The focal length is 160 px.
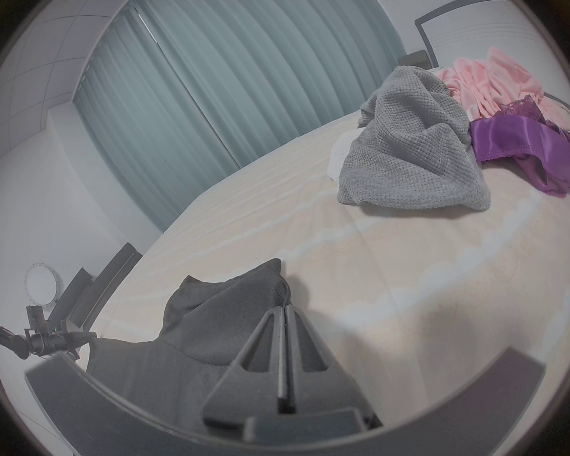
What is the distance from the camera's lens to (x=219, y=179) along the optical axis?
4.845 ft

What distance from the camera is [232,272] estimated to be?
0.592 ft

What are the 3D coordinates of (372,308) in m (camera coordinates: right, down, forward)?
(0.053, 0.048, 0.084)

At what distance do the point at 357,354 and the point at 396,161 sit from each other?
5.77 inches

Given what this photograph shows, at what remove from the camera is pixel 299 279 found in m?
0.129

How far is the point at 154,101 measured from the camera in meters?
1.003

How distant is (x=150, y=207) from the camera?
1.793 m

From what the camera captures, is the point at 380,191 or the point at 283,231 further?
the point at 283,231

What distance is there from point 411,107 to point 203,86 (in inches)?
61.86

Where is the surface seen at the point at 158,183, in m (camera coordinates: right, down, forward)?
(-1.501, -0.524, 1.563)

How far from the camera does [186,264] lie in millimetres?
268

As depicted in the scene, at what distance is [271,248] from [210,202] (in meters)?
0.570

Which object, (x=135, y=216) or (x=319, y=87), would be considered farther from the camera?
(x=135, y=216)

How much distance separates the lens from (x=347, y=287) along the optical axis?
10.3 cm

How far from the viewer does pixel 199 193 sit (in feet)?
5.240

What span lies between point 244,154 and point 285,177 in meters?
1.154

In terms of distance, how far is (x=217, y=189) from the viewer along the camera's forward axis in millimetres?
882

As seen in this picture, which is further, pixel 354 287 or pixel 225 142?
pixel 225 142

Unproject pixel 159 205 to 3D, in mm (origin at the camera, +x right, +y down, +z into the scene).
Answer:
(-1638, -294, 1763)

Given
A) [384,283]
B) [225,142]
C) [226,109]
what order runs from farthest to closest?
[225,142], [226,109], [384,283]

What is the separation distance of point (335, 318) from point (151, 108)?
6.712ft

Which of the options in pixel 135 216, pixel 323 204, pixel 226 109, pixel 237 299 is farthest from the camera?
pixel 135 216

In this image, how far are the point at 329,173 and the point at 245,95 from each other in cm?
129.3
